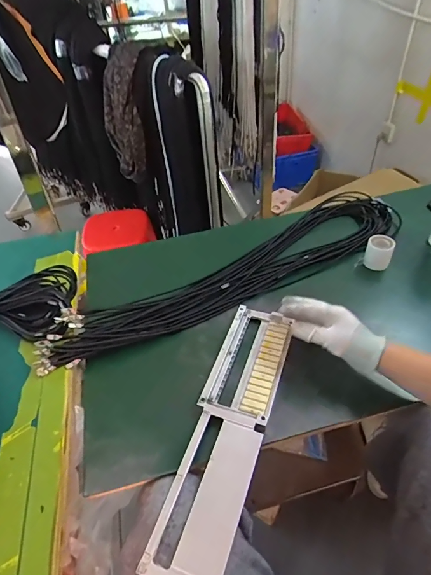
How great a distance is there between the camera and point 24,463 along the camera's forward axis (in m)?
0.471

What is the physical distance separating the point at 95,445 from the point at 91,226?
43.36 inches

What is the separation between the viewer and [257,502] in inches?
31.12

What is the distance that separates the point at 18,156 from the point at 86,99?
0.717m

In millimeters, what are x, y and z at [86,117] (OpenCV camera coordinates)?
(-494, -647, 1385)

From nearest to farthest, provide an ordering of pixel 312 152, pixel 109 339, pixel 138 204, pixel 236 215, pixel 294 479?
1. pixel 109 339
2. pixel 294 479
3. pixel 138 204
4. pixel 236 215
5. pixel 312 152

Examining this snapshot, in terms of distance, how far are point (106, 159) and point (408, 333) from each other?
1.309m

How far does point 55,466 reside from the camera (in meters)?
0.466

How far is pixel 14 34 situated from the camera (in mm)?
955

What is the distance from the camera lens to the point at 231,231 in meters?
0.802

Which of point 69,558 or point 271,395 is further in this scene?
point 69,558

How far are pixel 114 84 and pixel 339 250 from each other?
844mm

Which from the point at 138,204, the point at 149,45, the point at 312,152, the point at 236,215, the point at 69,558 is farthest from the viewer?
the point at 312,152

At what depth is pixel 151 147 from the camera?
45.50 inches

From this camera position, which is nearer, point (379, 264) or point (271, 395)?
point (271, 395)

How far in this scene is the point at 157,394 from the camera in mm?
635

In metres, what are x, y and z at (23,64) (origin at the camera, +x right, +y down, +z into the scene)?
(-0.529, -0.615, 1.000)

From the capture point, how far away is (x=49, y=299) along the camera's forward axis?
61.8 centimetres

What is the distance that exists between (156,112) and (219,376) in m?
0.834

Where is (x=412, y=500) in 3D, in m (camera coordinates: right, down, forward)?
(0.258, 0.279, 0.474)

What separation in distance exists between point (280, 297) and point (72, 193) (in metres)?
1.475

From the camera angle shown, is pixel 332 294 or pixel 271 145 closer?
pixel 332 294

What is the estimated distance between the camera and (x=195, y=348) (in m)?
0.596
